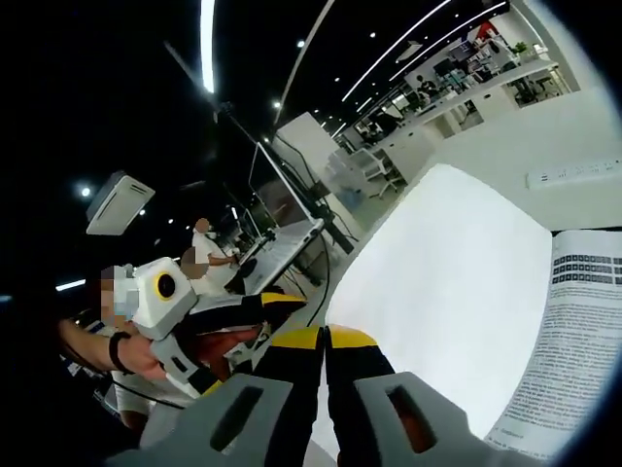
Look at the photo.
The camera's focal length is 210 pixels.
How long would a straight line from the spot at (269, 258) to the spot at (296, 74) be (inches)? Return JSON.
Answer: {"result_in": 150.3}
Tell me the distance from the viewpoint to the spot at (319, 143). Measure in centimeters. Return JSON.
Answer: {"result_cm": 424.8}
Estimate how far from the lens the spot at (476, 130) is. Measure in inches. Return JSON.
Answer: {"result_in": 21.8}
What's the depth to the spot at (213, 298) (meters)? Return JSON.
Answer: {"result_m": 0.207}
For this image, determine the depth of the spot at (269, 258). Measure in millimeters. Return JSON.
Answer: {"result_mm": 581}
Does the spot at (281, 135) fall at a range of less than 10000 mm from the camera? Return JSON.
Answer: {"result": true}
